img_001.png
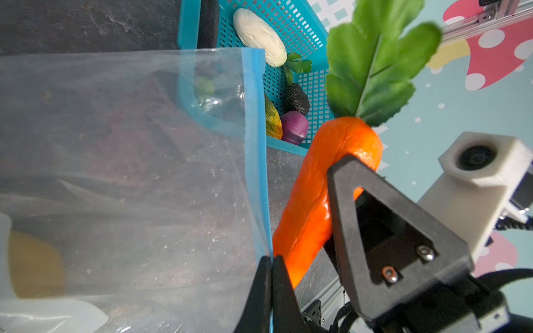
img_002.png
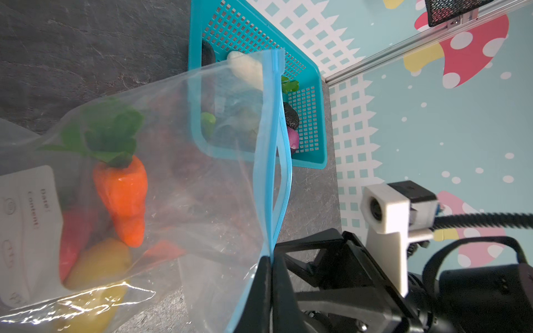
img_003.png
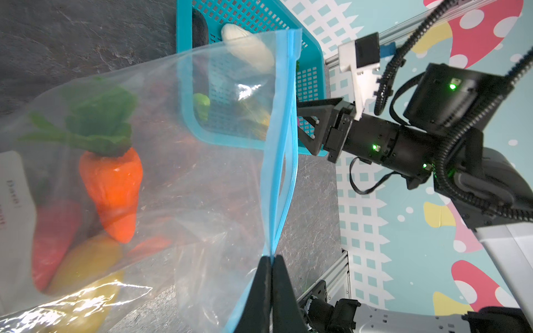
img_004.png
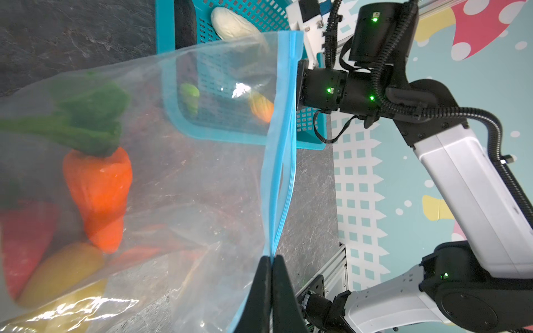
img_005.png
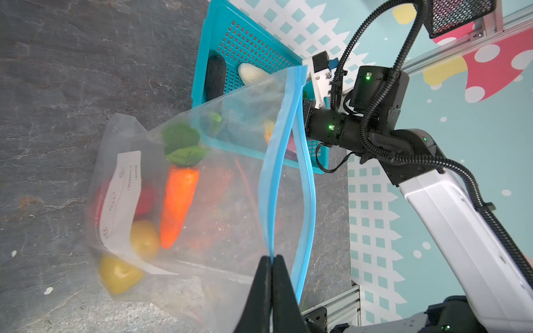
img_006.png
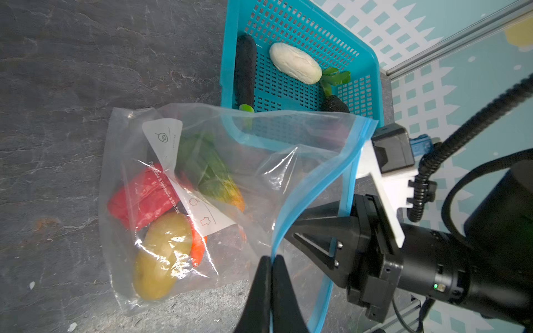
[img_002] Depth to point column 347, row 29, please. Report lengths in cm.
58.1cm
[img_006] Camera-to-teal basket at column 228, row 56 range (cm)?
23.2cm
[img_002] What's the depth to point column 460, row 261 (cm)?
53.7cm
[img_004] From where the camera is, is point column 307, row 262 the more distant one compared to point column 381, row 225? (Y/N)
N
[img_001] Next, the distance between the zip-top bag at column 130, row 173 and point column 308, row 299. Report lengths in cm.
51.8cm
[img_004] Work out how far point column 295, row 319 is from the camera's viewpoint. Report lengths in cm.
6.0cm
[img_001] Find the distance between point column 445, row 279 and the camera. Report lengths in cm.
9.4cm
